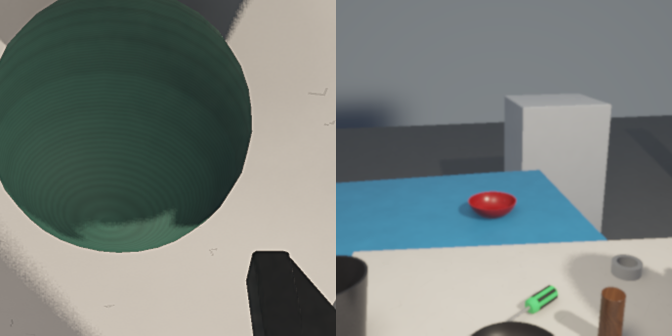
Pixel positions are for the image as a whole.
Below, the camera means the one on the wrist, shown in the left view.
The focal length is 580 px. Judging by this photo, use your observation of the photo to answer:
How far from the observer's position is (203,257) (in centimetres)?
18.1

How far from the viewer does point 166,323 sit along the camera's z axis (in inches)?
8.24

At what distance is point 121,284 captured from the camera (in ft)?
0.631

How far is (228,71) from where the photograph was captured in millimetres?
96

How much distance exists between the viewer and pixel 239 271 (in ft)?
0.610

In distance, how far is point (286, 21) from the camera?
0.401ft

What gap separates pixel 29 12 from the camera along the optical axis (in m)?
0.121
